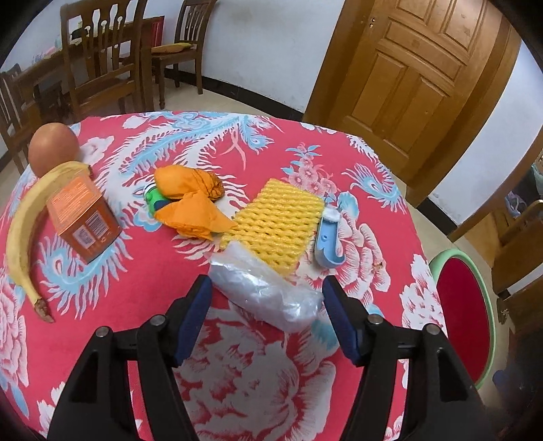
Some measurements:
closer one (the spot at pixel 382,136, the spot at pixel 219,85): the spot at pixel 382,136
the spot at pixel 249,84-the spot at pixel 119,300 closer to camera: the spot at pixel 119,300
distant one of the spot at pixel 261,224, the spot at pixel 197,113: the spot at pixel 197,113
the spot at pixel 393,145 depth value: 120.0 centimeters
distance the spot at pixel 261,224 to the spot at pixel 393,145: 146.5 centimeters
